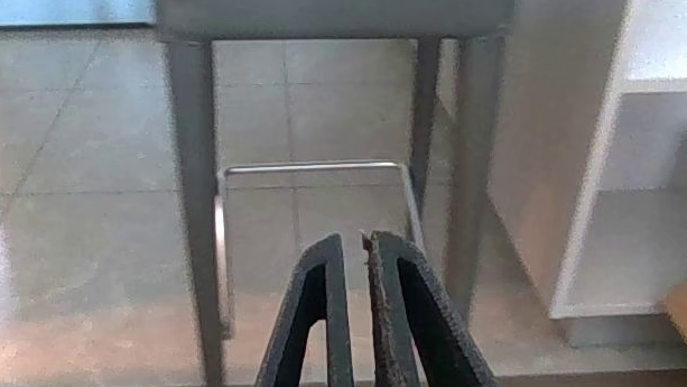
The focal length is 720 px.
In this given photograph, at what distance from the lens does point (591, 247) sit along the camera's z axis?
3.760ft

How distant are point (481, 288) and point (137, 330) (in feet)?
1.904

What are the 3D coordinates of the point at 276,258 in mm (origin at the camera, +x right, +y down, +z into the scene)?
(-122, 122, 1330)

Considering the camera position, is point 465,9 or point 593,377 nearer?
point 465,9

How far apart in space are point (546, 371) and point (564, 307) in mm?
121

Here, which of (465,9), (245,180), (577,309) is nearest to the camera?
(465,9)

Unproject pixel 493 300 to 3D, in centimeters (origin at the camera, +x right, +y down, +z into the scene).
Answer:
(25.2, 18.1, 122.0)

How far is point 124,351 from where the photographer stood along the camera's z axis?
109.9cm

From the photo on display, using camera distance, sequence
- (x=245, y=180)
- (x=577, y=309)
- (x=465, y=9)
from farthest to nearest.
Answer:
1. (x=245, y=180)
2. (x=577, y=309)
3. (x=465, y=9)

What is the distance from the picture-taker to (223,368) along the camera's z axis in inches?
38.78

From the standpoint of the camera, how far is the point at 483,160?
85.7 centimetres

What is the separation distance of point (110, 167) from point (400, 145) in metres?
0.667

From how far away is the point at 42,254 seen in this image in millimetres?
1322

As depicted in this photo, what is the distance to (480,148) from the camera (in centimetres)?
84.8

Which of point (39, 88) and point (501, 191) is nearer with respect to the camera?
point (501, 191)

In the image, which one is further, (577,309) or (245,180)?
(245,180)

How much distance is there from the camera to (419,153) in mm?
1295

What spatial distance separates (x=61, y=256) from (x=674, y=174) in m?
1.108

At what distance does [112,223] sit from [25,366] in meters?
0.407

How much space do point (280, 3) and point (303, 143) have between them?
0.990m

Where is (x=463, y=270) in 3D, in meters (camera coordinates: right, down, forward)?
(0.152, 0.100, 0.926)

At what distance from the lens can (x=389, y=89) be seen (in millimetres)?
2040

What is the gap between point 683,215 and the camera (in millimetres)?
1227
